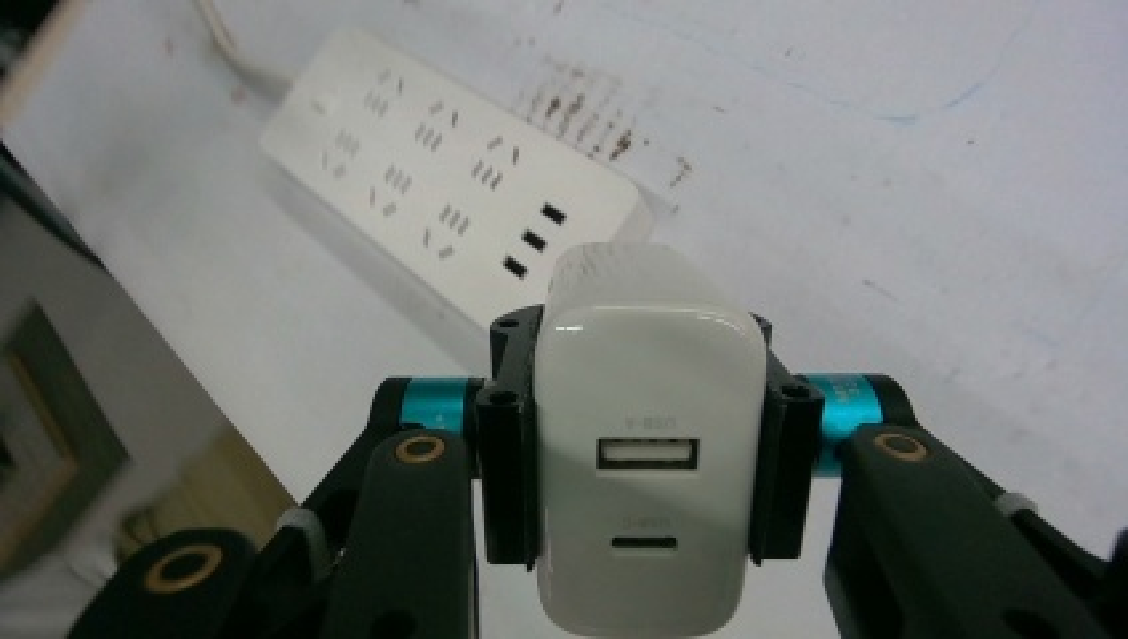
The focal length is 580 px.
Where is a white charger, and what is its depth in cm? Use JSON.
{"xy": [653, 352], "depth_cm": 7.5}
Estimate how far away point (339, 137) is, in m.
0.30
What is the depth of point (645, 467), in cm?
7.9
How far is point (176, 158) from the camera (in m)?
0.38
